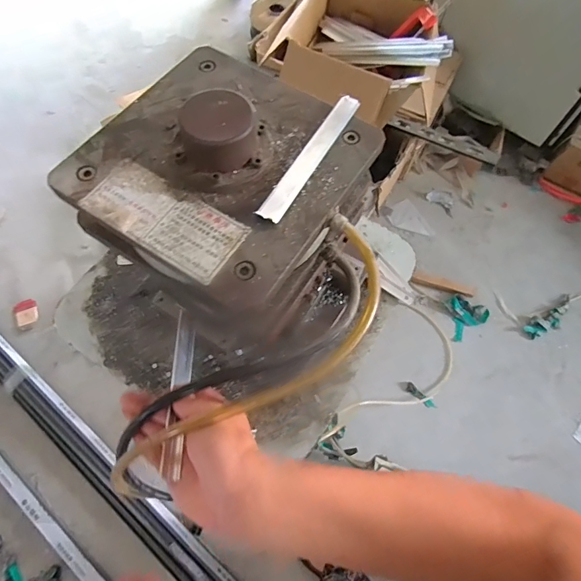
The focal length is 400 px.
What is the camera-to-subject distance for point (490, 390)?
1.460 m

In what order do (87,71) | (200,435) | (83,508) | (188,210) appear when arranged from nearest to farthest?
(200,435) → (188,210) → (83,508) → (87,71)

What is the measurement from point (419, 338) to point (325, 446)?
21.33 inches

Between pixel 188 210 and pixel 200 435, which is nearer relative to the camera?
pixel 200 435

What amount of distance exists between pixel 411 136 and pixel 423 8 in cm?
39.9

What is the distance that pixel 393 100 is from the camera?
1236 mm

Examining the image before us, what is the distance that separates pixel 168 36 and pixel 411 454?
211.5 cm

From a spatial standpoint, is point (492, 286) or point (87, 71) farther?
point (87, 71)

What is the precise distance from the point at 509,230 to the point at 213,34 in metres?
1.698

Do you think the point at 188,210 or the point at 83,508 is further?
the point at 83,508

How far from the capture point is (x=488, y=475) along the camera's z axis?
1307 mm

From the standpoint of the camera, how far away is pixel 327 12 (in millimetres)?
1308

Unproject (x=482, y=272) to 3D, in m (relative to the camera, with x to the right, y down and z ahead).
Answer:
(0.810, -0.077, 1.706)

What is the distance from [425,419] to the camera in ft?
4.521

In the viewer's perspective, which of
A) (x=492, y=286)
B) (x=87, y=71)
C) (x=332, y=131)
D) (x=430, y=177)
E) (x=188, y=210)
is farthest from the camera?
(x=87, y=71)

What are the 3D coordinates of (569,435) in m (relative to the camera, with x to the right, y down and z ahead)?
(0.953, 0.496, 1.383)

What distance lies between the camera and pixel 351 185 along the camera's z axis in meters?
0.360

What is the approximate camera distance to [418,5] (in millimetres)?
1239

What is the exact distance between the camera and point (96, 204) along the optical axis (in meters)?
0.337

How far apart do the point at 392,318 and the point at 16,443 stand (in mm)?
1314

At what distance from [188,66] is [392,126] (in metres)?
1.236

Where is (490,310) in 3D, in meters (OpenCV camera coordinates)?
(0.788, 0.080, 1.599)

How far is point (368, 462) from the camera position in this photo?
125.0cm
